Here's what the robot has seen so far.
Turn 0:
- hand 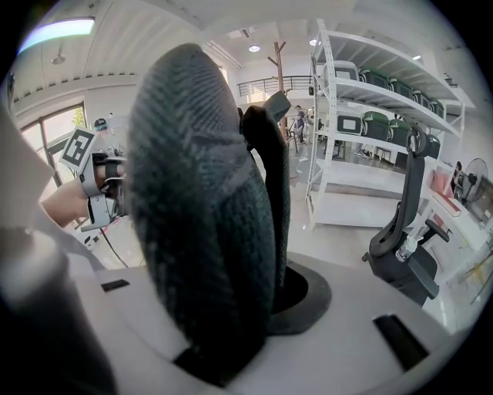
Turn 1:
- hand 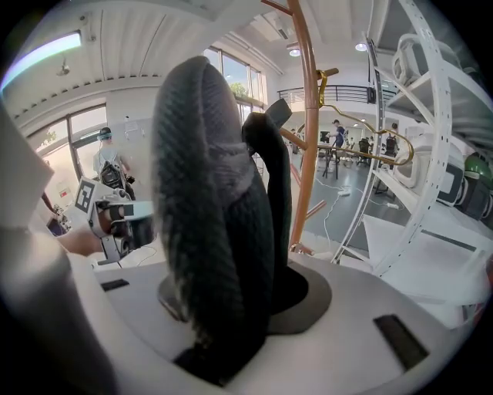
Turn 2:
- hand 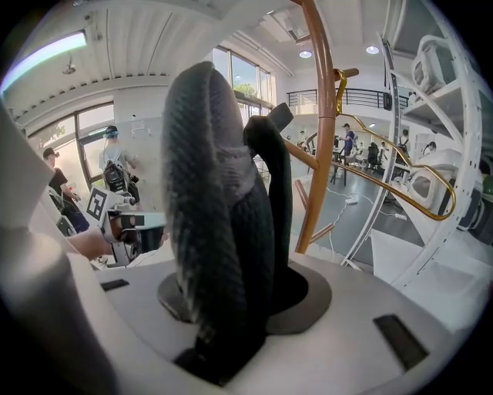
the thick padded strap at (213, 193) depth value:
0.05 meters
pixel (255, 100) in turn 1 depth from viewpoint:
4.47 meters
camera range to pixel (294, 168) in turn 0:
2.15 meters
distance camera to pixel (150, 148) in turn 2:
1.78 meters
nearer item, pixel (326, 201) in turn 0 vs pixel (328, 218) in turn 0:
Pixel (328, 218) in turn 0
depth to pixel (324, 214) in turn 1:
1.32 meters
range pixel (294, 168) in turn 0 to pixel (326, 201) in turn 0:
1.02 meters
